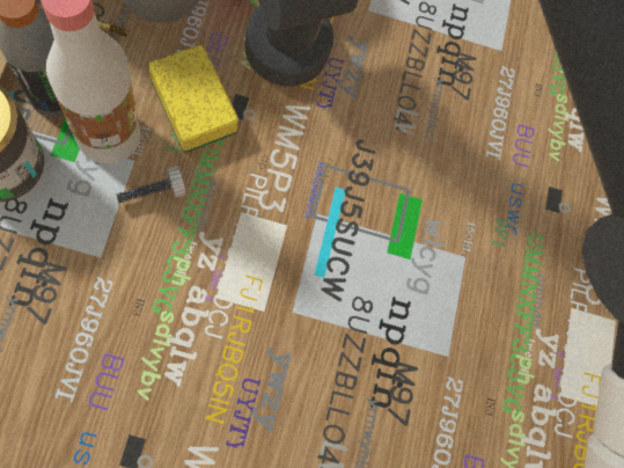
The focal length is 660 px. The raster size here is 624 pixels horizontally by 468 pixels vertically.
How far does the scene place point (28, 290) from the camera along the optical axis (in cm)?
56.7

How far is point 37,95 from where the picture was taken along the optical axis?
55.7cm

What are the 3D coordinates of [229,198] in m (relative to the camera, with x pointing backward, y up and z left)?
(-0.618, 0.034, 0.078)

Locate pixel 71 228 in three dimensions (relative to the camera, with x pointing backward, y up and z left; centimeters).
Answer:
(-58.5, 0.5, 21.9)

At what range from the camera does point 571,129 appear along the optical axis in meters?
0.702

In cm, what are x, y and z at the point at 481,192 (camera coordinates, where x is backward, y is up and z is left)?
(-66.7, 4.2, -16.7)

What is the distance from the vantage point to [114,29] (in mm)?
627

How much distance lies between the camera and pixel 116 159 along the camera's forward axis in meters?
0.598

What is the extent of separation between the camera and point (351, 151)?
652mm

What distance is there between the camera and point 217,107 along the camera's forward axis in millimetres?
601

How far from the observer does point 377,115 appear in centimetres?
66.6

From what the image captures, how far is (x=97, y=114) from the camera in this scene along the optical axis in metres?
0.495
